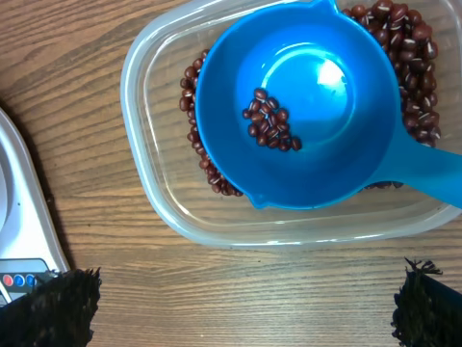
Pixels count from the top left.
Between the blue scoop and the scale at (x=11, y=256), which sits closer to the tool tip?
the blue scoop
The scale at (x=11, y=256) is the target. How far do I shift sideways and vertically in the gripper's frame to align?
left 21.5 cm / down 11.2 cm
